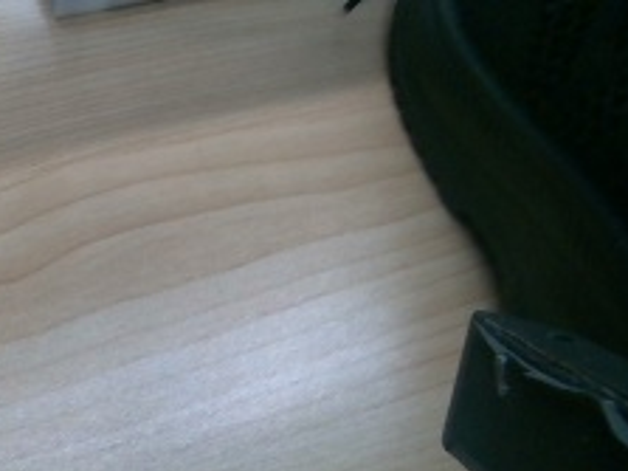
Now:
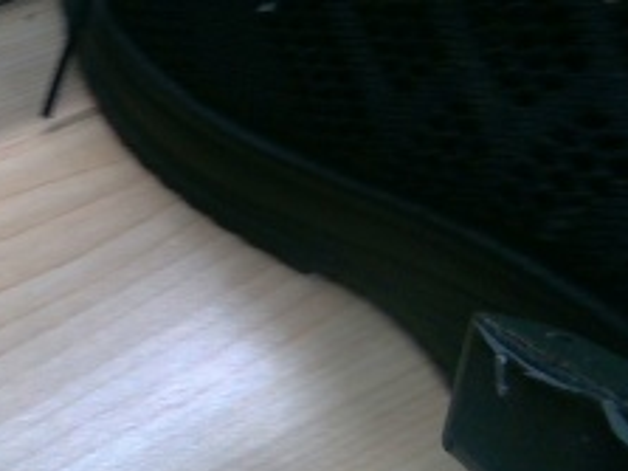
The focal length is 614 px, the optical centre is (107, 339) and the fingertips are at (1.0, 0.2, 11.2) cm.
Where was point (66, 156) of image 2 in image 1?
[375, 128]
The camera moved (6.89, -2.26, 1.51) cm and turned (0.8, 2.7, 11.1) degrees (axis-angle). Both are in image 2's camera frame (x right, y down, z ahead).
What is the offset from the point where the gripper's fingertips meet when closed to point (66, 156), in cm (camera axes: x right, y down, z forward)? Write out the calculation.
In image 1: (375, 128)
Lens distortion: small
Corrected for the turn = (375, 128) rotated by (-0.8, -2.7, -11.1) degrees = (297, 97)
Shift in x = 297 − 66 = 231 px
Pixels from centre = 297 − 107 = 190 px
Depth = (focal length × move right − pixels from centre × move ahead) ÷ shift = (614 × 6.89 − 190 × 1.51) ÷ 231 = (4230.46 − 286.9) ÷ 231 = 3943.56 ÷ 231 = 17.1 cm
Right of the camera = (x − centre x) × depth ÷ focal length = (66 − 107) × 17.1 ÷ 614 = -1.1 cm
Down from the camera = (y − centre y) × depth ÷ focal length = (156 − 339) × 17.1 ÷ 614 = -5.1 cm
From the fingertips = (right, down, depth) − fingertips = (-1.1, -5.1, 17.1) − (1.0, 0.2, 11.2) = (-2.1, -5.3, 5.9) cm
Between the fingers? no
